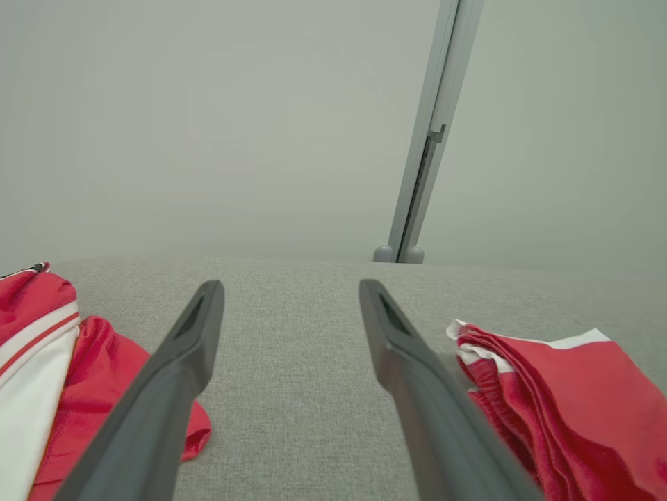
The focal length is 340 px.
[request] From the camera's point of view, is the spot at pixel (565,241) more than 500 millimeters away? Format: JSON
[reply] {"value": true}
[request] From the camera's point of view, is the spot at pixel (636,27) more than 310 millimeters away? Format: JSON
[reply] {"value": true}
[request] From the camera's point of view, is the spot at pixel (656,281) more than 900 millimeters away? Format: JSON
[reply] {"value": false}
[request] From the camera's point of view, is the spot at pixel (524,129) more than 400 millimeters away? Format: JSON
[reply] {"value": true}
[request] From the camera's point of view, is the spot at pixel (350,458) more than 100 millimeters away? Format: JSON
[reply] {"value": true}
